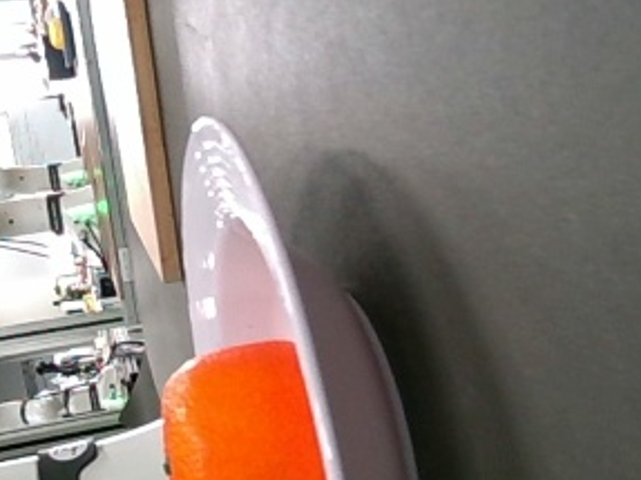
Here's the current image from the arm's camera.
Q: Would you say the surface at (262, 173) sits under 160 millimeters away from the camera? Return a boolean.
A: False
Q: Can you see the orange? Return a boolean.
A: True
